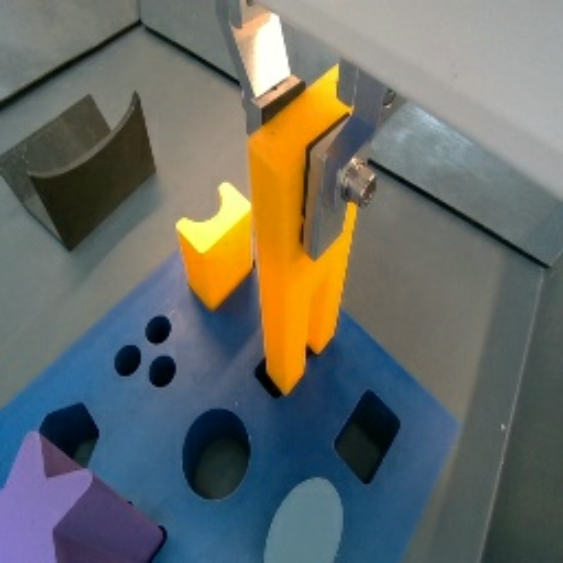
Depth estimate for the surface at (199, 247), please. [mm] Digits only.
228
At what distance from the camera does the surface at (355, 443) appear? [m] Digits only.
0.269
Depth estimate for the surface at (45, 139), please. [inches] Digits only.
15.0
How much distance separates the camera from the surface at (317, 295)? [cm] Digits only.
20.3
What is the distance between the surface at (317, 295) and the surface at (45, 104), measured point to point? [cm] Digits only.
46.0
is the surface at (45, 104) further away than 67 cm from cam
No.
